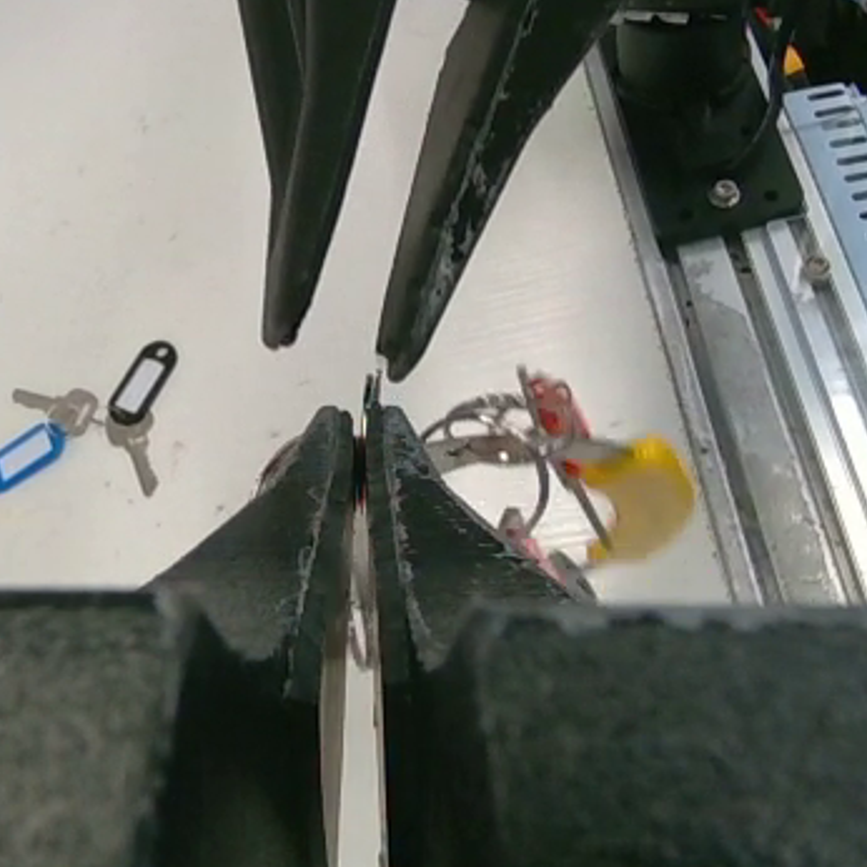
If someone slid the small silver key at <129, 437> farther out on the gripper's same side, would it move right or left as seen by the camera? left
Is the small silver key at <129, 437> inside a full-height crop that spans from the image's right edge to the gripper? no
